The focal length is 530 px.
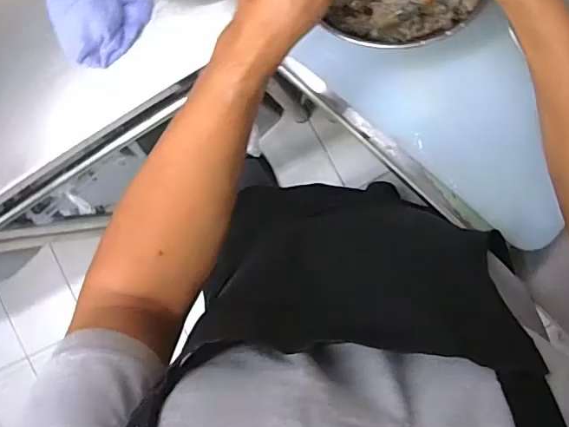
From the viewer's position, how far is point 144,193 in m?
0.376

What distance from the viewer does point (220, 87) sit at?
368 millimetres

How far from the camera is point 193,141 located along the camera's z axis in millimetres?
371

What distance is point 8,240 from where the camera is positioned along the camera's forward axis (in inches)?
38.43

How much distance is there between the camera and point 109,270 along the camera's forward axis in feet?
1.207

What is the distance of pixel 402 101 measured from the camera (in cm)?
54.2

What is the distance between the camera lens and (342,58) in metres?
0.552

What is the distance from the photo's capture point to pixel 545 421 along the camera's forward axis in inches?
8.30

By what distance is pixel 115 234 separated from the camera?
0.373 metres
